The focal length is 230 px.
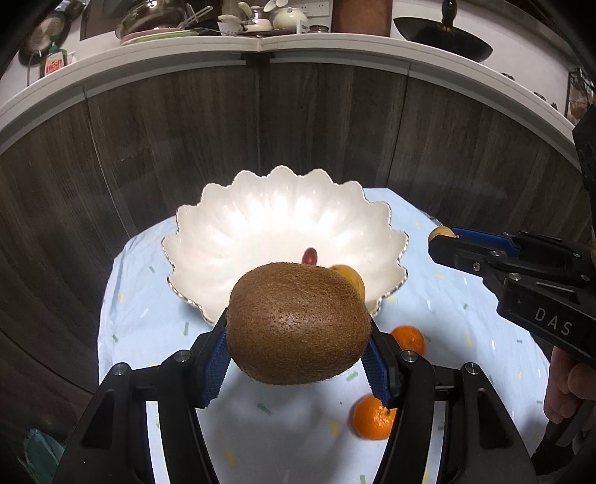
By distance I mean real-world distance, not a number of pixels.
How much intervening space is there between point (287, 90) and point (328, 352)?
592mm

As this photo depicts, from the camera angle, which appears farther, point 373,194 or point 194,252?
point 373,194

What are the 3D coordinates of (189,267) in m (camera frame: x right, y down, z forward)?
(-0.119, 0.016, 0.238)

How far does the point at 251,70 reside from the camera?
449mm

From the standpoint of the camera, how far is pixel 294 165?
60.5cm

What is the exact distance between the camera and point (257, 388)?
18.7 cm

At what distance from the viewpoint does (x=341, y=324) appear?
0.254ft

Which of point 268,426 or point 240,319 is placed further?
point 268,426

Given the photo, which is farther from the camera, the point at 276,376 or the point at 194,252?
the point at 194,252

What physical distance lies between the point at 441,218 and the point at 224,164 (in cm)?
55.5

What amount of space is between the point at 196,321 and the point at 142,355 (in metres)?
0.077

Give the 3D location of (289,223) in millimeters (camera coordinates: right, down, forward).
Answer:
(-9, -46, 352)

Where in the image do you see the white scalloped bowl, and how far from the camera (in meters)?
(261, 223), 0.345 meters

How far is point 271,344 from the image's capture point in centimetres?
7.2

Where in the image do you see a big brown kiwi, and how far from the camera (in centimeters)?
(298, 322), 7.4 centimeters

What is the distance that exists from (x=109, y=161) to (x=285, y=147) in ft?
1.465

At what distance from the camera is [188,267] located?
9.32 inches

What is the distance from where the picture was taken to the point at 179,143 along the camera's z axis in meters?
0.404

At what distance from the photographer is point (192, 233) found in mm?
270
